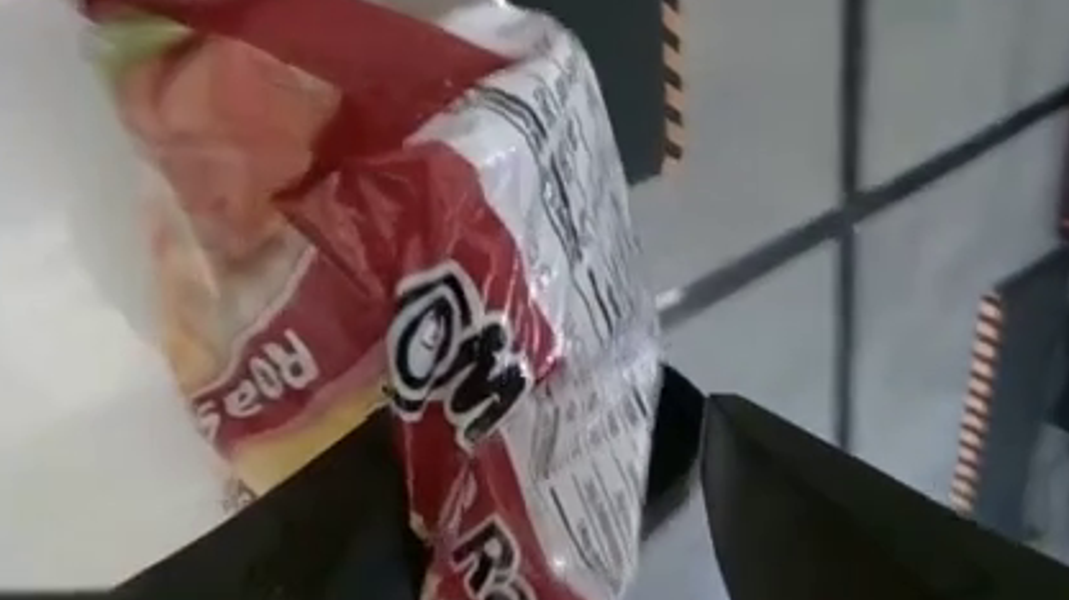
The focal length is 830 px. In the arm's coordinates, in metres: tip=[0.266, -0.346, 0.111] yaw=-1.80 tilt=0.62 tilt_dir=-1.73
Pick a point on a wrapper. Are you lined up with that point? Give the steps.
Wrapper: at (396, 247)
Going straight down, the gripper lands at: (576, 431)
Gap right in the image ≈ -0.025 m
Gap up in the image ≈ 0.028 m
Image right, in the arm's axes = (cos(yaw), sin(yaw)) = (cos(-1.80), sin(-1.80)) = (-0.227, -0.974)
Image up, in the arm's axes = (-sin(yaw), cos(yaw)) = (0.974, -0.227)
Move = gap right · image right + gap up · image up = -0.025 · (-0.227, -0.974) + 0.028 · (0.974, -0.227) = (0.033, 0.018) m
Goal = tip + move = (0.266, -0.346) + (0.033, 0.018) = (0.299, -0.328) m
Distance to move = √(0.033² + 0.018²) = 0.038 m
Lined up (within 0.02 m)? 0.038 ≥ 0.02, so no
